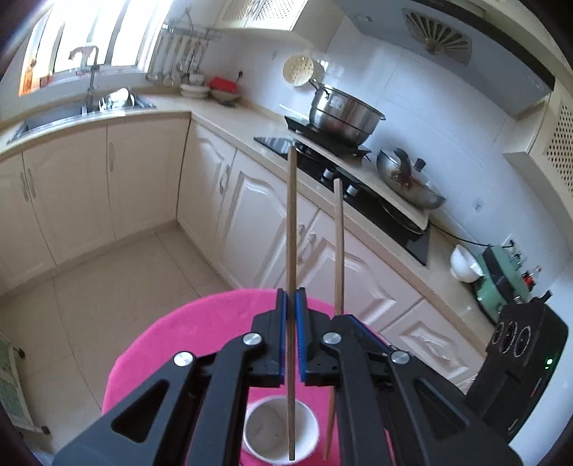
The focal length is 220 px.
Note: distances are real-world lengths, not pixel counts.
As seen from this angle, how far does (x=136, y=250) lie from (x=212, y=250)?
1.655 feet

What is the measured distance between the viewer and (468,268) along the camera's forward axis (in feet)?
1.788

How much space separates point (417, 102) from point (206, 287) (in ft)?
4.752

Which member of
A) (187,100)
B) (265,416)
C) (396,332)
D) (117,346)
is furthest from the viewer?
(187,100)

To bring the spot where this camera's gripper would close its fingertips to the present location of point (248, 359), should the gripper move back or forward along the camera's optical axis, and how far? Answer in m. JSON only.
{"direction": "back", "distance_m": 0.059}

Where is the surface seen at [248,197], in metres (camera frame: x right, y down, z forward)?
(-0.153, -0.163, 0.831)

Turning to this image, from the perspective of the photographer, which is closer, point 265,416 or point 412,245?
point 265,416

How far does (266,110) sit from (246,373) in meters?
1.518

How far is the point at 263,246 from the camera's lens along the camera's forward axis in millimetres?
867

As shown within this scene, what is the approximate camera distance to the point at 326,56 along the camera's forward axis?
92.1 cm

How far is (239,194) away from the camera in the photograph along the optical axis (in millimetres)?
854

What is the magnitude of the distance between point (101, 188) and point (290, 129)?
2.948ft

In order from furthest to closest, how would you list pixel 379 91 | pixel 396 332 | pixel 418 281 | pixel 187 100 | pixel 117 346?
pixel 187 100 > pixel 379 91 > pixel 117 346 > pixel 396 332 > pixel 418 281

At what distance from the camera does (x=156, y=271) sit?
3.497 ft

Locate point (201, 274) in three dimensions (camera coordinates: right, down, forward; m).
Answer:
(-0.487, 0.197, 1.178)

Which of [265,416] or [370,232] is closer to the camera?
[265,416]

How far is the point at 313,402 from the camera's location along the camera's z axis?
28.1 cm

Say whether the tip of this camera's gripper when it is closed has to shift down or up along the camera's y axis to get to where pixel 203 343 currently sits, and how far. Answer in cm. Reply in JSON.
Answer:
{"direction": "down", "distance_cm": 12.4}

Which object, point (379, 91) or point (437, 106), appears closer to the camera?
point (437, 106)

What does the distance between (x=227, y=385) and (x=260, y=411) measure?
0.174 m

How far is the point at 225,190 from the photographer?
0.902 meters

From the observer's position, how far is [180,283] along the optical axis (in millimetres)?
1083

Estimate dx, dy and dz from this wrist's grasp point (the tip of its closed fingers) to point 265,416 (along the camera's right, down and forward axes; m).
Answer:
(-0.023, 0.152, 0.048)

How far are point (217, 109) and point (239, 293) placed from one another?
42.57 inches

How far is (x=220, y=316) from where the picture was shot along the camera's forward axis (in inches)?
13.47

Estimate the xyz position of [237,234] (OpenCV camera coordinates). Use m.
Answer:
(-0.221, -0.026, 0.952)

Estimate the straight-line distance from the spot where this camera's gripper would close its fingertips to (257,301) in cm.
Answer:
28.0
